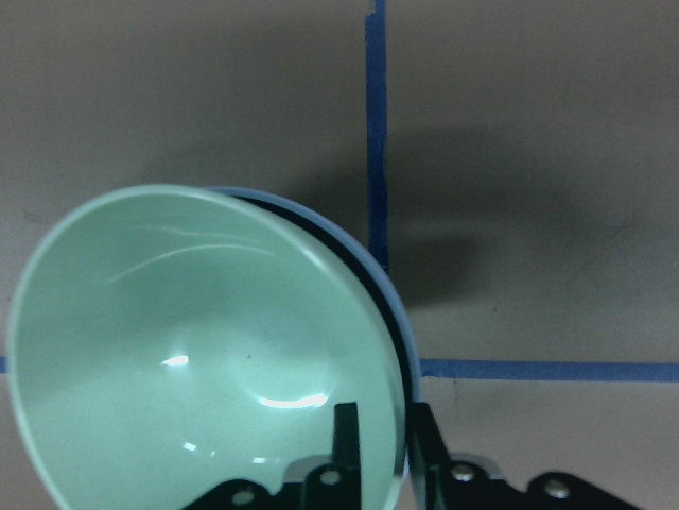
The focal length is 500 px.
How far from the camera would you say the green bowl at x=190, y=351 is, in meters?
Its depth is about 0.212 meters.
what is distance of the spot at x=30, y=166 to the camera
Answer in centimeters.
26.1 centimeters or so.
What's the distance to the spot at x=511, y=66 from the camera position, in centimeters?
Maybe 22.8 centimeters.
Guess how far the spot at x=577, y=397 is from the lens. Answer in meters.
0.251 meters, roughly.
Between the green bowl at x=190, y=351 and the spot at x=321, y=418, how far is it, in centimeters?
approx 6.3 centimeters
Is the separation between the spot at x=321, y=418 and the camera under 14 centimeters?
No
